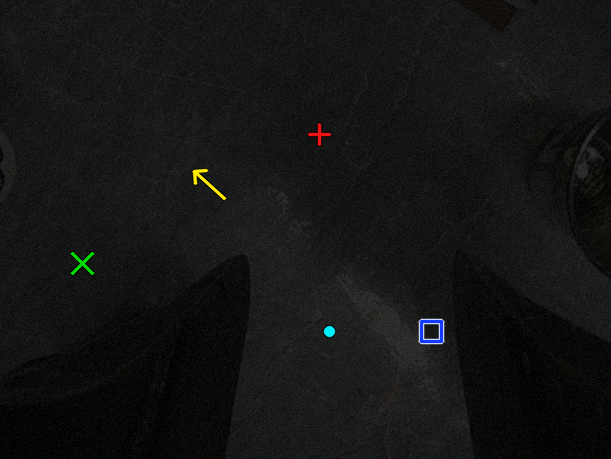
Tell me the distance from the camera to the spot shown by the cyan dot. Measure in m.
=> 0.343
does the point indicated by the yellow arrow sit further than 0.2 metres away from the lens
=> yes
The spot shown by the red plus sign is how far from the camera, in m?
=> 0.321
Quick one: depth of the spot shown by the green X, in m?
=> 0.344
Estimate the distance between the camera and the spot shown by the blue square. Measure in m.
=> 0.339
